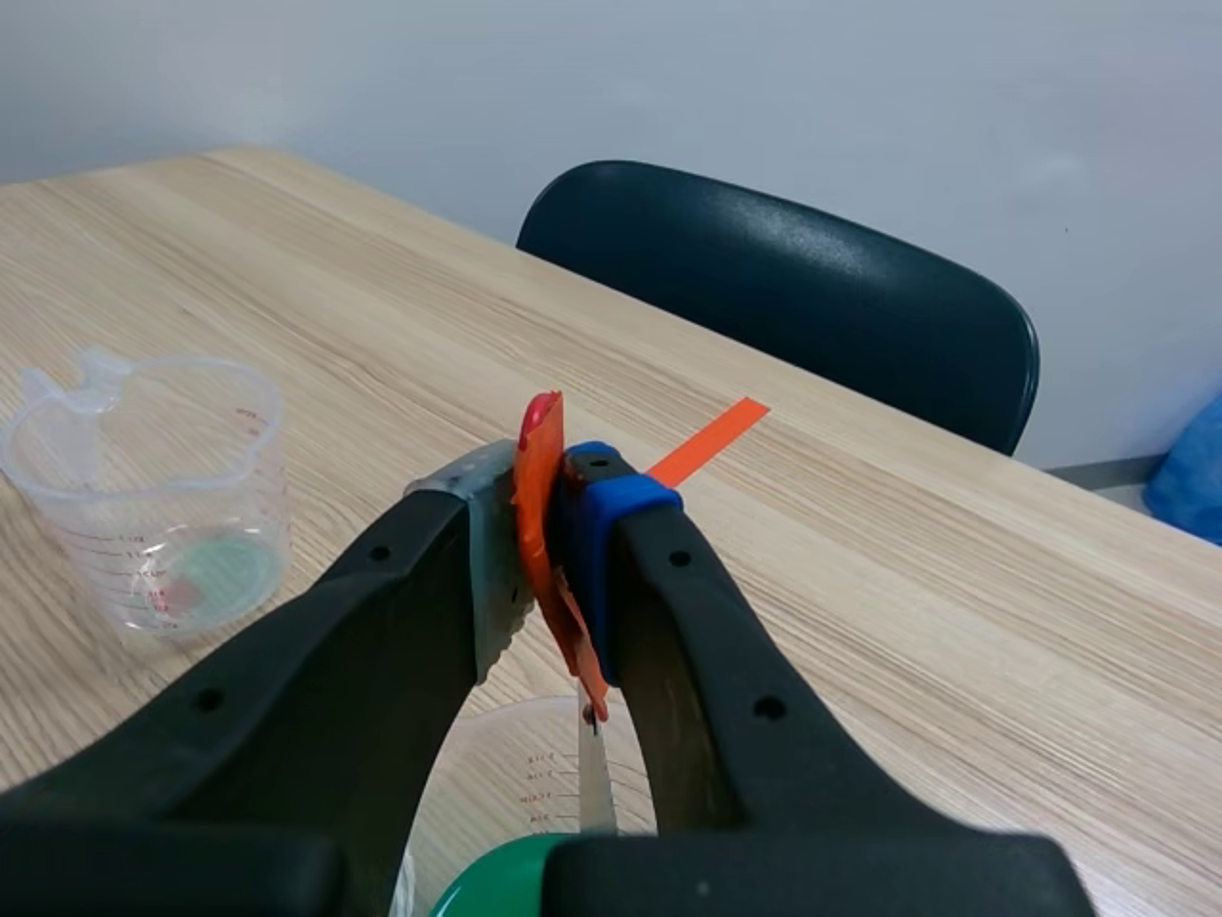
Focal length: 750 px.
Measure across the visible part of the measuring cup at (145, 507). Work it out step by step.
Actual size ≈ 11.2 cm
Edges: (145, 362), (145, 635)
Apparent size = 635 - 362 = 273 px
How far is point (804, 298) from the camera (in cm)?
57.7
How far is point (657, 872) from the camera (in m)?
0.04
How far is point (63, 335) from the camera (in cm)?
48.0
